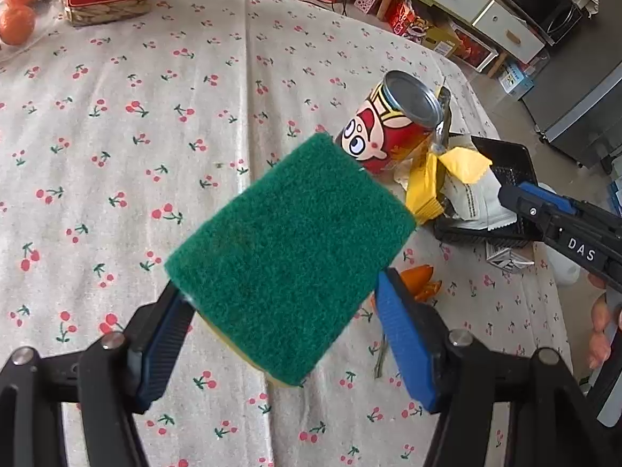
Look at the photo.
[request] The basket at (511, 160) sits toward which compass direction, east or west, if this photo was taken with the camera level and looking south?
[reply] West.
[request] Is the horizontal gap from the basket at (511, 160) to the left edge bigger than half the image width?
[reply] Yes.
